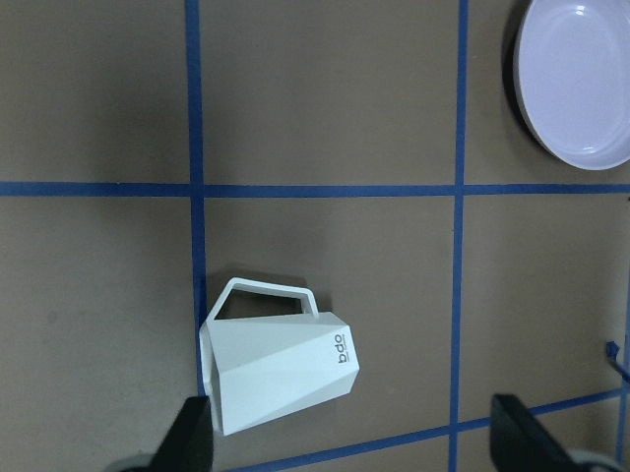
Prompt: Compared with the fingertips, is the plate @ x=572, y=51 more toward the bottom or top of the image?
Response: Top

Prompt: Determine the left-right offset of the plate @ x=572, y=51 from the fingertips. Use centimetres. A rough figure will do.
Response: Right by 24 centimetres

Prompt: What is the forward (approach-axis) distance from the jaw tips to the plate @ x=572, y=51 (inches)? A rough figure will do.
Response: Approximately 12 inches

